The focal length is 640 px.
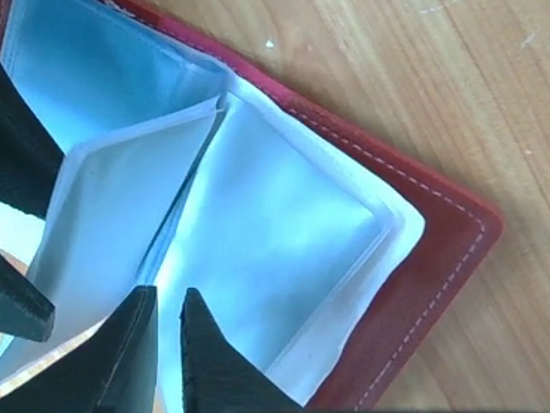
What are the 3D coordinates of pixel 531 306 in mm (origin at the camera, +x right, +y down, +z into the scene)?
(61, 24, 164)

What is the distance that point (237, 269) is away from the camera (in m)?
0.17

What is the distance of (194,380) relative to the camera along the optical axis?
88 millimetres

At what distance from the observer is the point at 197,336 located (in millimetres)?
109

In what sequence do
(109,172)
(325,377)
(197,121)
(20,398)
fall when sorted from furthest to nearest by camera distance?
(325,377) > (197,121) > (109,172) > (20,398)

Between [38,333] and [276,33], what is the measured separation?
0.310 feet

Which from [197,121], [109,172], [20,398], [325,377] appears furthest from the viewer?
[325,377]

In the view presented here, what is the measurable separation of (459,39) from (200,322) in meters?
0.09

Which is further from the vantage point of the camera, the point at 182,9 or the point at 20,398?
the point at 182,9

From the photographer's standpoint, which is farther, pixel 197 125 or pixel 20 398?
pixel 197 125

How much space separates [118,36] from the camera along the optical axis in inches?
6.85

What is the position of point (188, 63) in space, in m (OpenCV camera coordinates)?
(-0.023, -0.038, 0.170)

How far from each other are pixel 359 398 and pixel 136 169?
0.307 ft

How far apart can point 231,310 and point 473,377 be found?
0.07 meters

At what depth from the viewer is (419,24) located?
0.499ft

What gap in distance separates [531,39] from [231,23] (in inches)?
2.80

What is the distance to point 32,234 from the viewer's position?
7.92 inches

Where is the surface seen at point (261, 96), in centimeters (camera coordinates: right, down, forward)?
(-0.4, -2.8, 16.6)

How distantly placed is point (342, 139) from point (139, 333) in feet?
0.25

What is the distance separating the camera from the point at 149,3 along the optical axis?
0.18m

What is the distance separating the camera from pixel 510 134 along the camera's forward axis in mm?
153

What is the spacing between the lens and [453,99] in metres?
0.15

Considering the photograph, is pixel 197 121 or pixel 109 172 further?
pixel 197 121
